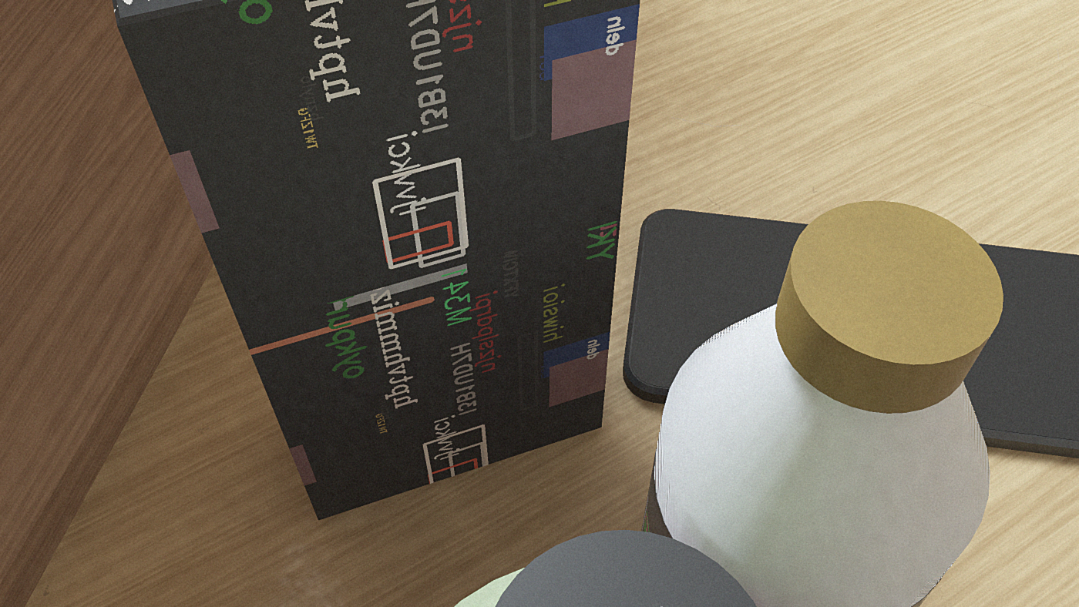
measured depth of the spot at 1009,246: 13.7 in
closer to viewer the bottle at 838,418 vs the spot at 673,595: the spot at 673,595
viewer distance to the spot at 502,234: 8.9 in
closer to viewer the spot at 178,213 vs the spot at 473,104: the spot at 473,104
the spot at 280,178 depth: 7.5 in
